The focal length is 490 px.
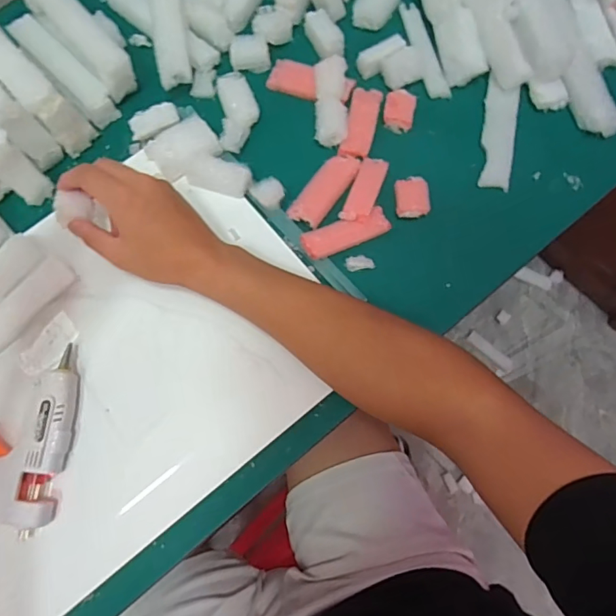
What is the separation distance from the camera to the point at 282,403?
1.429 ft

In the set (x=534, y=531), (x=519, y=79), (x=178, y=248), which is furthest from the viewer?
(x=519, y=79)

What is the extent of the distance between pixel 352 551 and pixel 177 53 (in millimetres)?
531

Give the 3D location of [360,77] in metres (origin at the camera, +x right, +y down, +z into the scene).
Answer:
(0.053, -0.231, 0.495)

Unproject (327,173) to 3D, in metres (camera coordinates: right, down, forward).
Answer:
(0.017, -0.124, 0.457)

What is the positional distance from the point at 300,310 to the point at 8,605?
31.5 cm

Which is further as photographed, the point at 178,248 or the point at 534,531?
the point at 178,248

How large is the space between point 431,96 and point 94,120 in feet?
1.093

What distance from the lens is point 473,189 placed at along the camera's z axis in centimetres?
45.7

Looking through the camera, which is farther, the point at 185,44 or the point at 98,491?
the point at 185,44

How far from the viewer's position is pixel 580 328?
112.3 cm

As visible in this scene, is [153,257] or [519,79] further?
[519,79]

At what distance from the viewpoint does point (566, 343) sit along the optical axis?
3.670 ft

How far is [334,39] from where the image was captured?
19.03 inches

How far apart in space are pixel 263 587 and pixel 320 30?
1.934 feet

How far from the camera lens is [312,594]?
50.1cm

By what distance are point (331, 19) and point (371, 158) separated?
15.2cm

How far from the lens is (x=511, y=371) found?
43.90 inches

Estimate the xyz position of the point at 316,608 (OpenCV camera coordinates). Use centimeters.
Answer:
(0.8, 29.5, 48.0)

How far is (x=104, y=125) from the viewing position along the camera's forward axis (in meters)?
0.490

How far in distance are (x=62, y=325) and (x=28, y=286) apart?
0.046m

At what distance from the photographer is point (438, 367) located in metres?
0.344

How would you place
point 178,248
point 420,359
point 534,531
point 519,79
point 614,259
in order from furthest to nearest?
point 614,259 > point 519,79 > point 178,248 > point 420,359 > point 534,531
